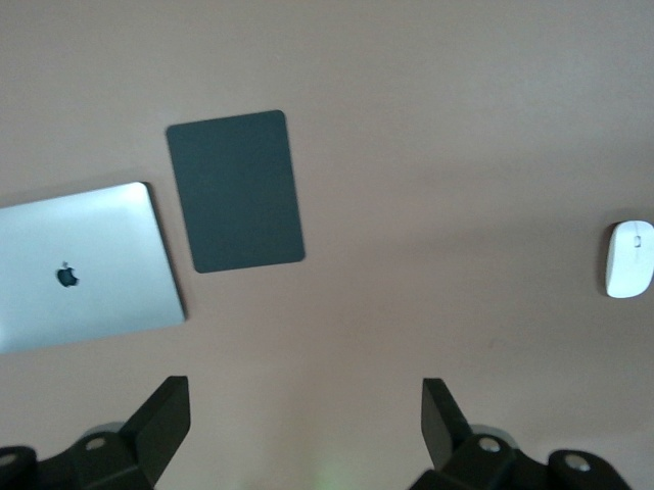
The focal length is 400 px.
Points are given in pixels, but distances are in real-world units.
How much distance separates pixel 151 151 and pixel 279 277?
245mm

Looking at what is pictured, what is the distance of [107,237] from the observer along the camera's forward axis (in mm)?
555

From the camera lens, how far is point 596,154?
0.531 meters

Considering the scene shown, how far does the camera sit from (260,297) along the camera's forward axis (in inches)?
22.91

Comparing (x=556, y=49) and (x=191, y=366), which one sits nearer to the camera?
(x=556, y=49)

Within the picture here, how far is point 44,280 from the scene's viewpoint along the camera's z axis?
1.879ft

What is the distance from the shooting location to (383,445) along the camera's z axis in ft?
2.104

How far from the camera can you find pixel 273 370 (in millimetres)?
610

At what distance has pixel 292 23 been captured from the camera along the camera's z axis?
0.496m

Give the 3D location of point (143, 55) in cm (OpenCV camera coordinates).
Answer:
(-24.0, -25.0, 50.6)

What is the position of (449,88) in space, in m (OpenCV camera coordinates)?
(0.155, -0.210, 0.513)

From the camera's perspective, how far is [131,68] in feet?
1.671

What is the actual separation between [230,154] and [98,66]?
0.201m

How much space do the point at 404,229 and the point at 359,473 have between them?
1.366 feet

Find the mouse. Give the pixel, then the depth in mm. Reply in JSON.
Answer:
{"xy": [628, 259], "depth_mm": 540}

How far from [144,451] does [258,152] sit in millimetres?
458

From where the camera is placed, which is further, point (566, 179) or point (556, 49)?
point (566, 179)
